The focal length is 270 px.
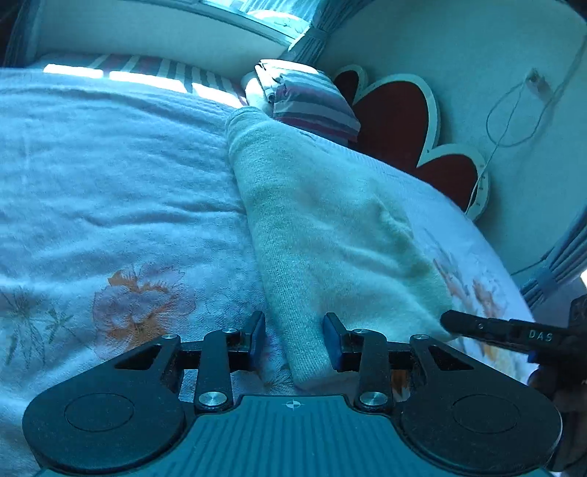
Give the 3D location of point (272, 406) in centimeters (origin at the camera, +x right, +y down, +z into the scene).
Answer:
(-0.6, 4.0, 6.4)

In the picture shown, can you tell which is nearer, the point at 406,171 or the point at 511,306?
the point at 511,306

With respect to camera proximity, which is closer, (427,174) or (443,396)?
(443,396)

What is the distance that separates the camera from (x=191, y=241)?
190mm

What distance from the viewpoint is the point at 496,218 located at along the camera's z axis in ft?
3.018

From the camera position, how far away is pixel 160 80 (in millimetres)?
1019

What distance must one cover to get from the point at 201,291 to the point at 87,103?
28.0 centimetres

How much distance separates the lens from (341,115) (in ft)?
3.955

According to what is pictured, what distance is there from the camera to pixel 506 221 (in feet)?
2.883

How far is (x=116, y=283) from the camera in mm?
139

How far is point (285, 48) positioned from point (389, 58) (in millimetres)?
678

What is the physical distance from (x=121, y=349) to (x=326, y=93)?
1.375 meters

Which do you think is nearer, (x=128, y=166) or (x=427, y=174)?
(x=128, y=166)

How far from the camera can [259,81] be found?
1248 mm

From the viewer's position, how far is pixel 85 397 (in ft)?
0.175

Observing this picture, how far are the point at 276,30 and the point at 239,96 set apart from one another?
0.584 metres

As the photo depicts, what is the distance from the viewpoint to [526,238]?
800mm

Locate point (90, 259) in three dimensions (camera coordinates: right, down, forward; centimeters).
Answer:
(-12.8, 0.3, 13.7)

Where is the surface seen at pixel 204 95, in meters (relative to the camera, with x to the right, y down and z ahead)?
(-0.424, -0.761, 1.093)

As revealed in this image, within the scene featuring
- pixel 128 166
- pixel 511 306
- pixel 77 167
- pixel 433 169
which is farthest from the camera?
pixel 433 169

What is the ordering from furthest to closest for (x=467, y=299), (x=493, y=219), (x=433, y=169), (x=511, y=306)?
(x=433, y=169)
(x=493, y=219)
(x=511, y=306)
(x=467, y=299)

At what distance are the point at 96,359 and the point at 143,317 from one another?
3.9cm

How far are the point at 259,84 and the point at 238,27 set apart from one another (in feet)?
1.637
